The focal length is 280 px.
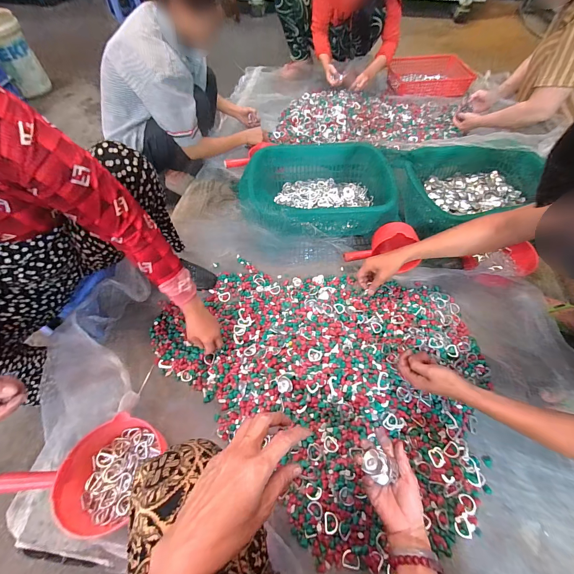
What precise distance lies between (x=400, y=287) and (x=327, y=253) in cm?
25.5

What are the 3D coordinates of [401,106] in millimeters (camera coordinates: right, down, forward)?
(600, -941, 1416)

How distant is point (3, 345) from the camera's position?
608 mm

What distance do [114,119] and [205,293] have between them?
0.849 metres

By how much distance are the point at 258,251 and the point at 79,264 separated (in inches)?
18.77

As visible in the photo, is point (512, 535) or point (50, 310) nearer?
point (512, 535)

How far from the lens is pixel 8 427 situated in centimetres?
86.5

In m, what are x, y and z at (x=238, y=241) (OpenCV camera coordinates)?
(-0.153, -0.149, 0.931)

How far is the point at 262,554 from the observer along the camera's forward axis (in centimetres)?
32.9

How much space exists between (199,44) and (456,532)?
1522mm

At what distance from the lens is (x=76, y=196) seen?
1.613 feet

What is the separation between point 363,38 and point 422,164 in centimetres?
95.2

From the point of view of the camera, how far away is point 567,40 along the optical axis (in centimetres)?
79.1

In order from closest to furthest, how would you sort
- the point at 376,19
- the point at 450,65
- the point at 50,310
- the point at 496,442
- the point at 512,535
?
1. the point at 512,535
2. the point at 496,442
3. the point at 50,310
4. the point at 376,19
5. the point at 450,65

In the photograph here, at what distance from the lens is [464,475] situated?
614 millimetres

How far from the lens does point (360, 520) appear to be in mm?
583

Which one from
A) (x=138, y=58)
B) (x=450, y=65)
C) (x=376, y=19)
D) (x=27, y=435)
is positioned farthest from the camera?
(x=450, y=65)

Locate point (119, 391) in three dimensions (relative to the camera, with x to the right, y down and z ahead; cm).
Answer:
(-39.7, 25.0, 70.8)

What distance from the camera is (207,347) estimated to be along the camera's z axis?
2.337 feet

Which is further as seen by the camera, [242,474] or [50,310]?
[50,310]

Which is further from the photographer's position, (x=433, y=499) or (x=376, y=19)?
(x=376, y=19)

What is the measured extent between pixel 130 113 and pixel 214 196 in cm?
46.2

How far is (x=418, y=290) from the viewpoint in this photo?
2.817 feet
